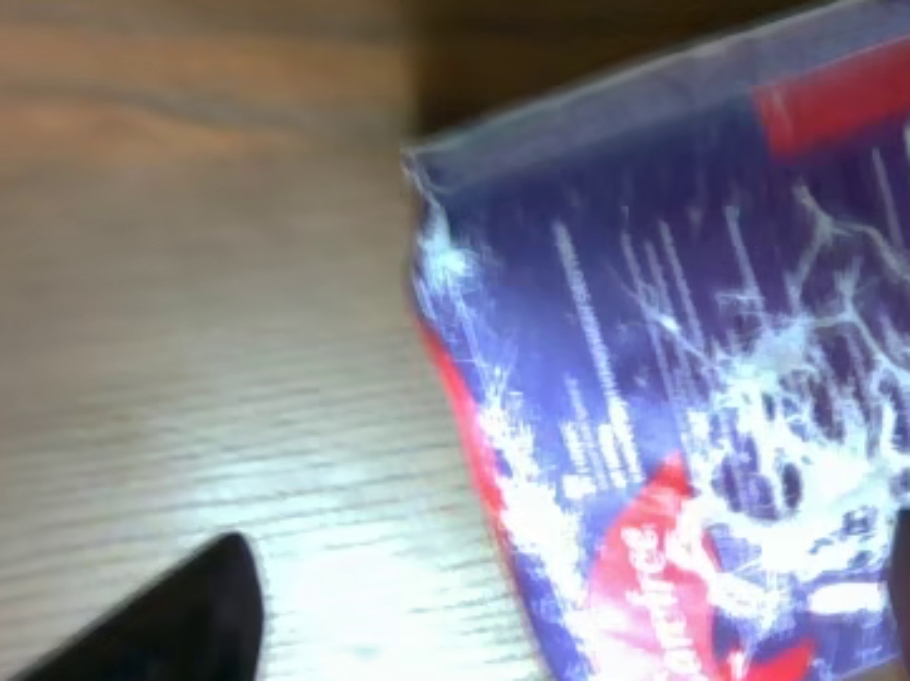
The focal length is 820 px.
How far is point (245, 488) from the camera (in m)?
0.198
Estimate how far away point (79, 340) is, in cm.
18.6
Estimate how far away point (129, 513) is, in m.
0.194
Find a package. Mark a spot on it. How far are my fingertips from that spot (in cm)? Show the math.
Where the fingertips would meet: at (551, 593), depth ≈ 9.5 cm
Package: at (737, 295), depth ≈ 14.7 cm
Ahead = object depth - fingertip depth = 14.7 - 9.5 = 5.2 cm
Right of the fingertips ≈ 3.3 cm
Down from the fingertips ≈ -3.5 cm
Total distance = √(ahead² + right² + down²) = √(5.2² + 3.3² + (-3.5)²) = 7.1 cm
